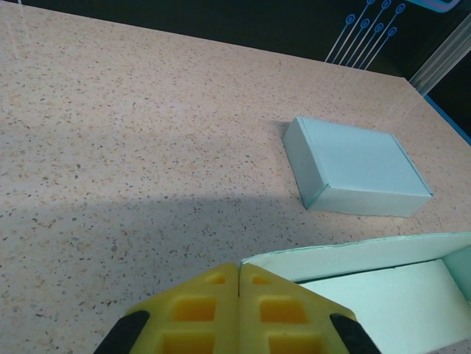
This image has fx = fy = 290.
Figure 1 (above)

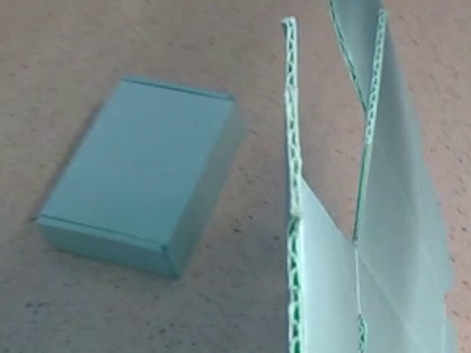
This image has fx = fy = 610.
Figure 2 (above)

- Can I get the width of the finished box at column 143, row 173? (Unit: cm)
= 11.4
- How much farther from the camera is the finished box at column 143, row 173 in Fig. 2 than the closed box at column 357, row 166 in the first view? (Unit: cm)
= 14.6
